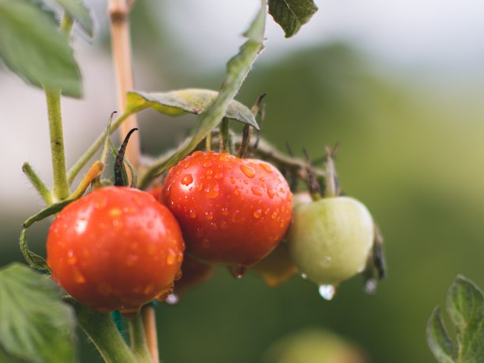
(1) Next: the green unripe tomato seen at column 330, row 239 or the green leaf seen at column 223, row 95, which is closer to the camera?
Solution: It looks like the green leaf is nearer.
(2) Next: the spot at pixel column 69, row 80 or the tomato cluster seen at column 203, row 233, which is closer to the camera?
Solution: It looks like the spot at pixel column 69, row 80 is nearer.
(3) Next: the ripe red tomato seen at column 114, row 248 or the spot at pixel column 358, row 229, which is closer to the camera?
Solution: It looks like the ripe red tomato seen at column 114, row 248 is nearer.
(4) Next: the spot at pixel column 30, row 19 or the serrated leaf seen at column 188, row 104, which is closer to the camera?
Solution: It looks like the spot at pixel column 30, row 19 is nearer.
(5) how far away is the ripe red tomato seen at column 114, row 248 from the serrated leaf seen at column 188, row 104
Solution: Just about 2.0 in.
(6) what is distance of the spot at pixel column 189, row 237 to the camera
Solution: It's about 14.4 in away.
